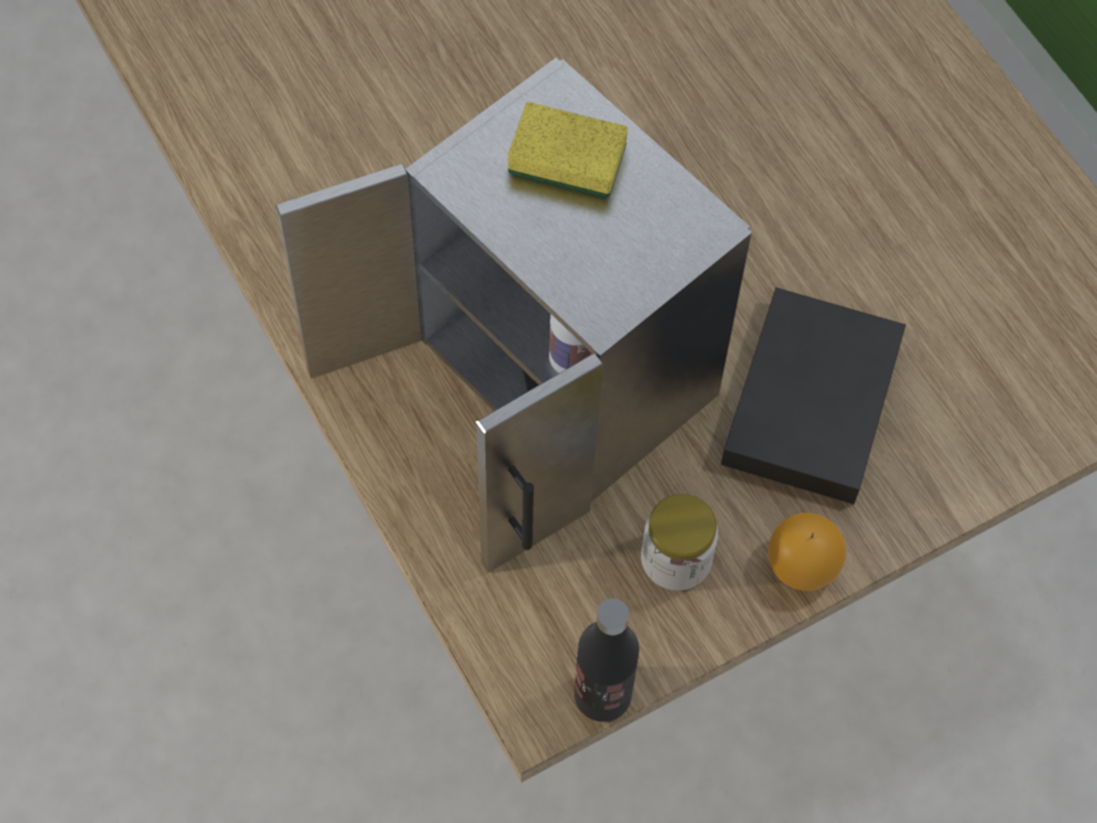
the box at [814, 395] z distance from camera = 222 centimeters
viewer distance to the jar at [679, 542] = 207 centimeters
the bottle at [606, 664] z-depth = 195 centimeters
